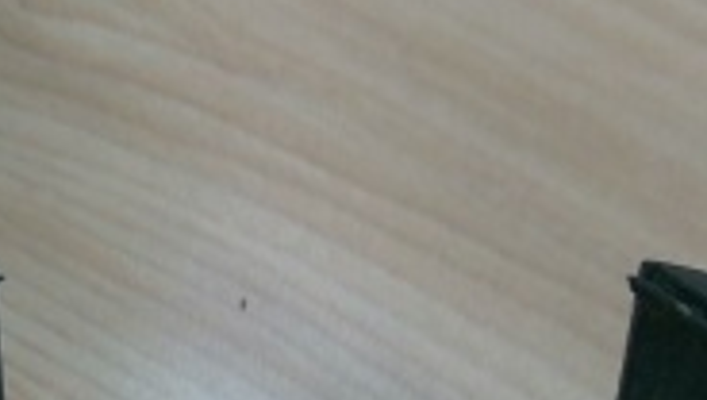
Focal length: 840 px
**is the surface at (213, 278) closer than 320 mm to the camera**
Yes

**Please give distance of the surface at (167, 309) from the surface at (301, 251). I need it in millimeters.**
30 mm

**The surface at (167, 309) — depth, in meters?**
0.165 m

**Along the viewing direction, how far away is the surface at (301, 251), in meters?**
0.174 m

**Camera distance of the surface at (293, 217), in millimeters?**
178 mm

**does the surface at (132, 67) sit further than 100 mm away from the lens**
Yes

